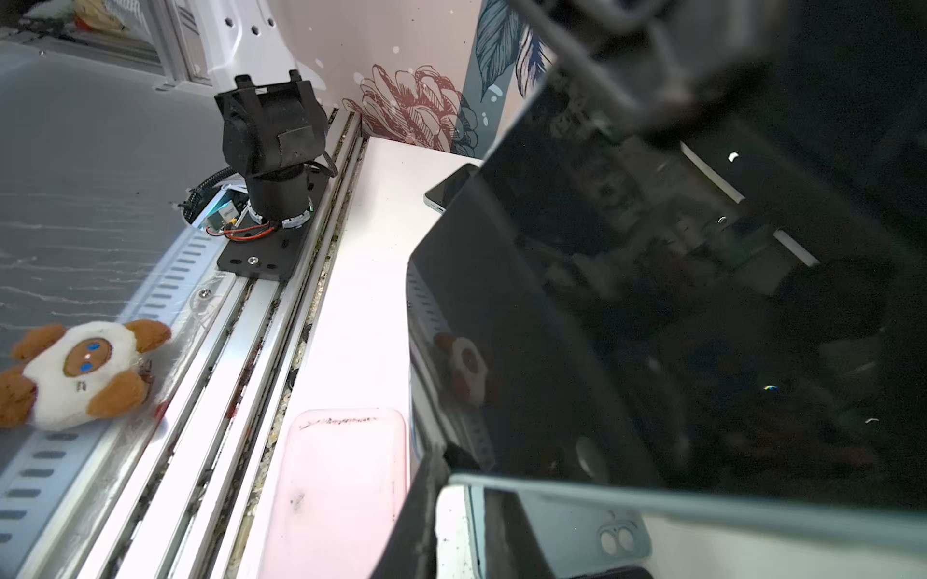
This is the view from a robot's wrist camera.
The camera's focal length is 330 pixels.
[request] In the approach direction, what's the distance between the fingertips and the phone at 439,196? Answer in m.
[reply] Around 0.445 m to go.
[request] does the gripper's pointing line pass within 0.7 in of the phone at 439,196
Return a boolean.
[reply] false
